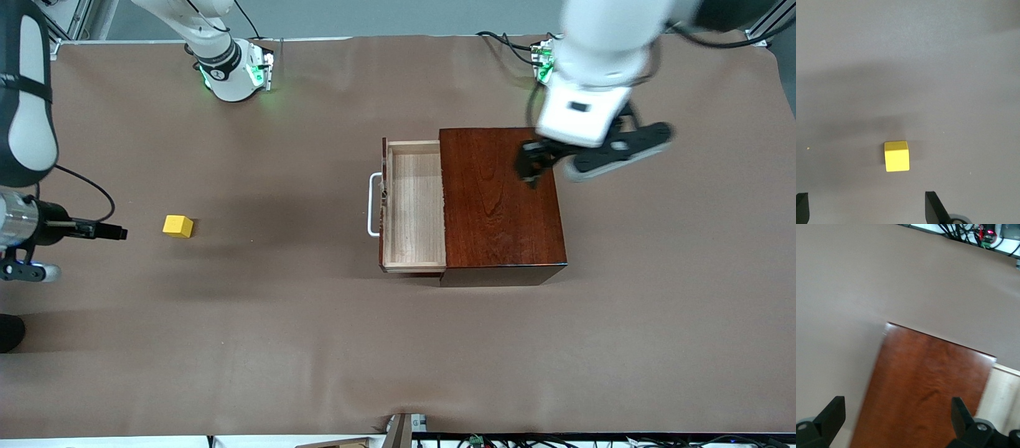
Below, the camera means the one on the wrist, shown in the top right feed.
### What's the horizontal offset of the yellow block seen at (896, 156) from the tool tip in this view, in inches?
Right 1.9 inches

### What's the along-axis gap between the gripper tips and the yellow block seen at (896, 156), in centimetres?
Approx. 24.4 centimetres

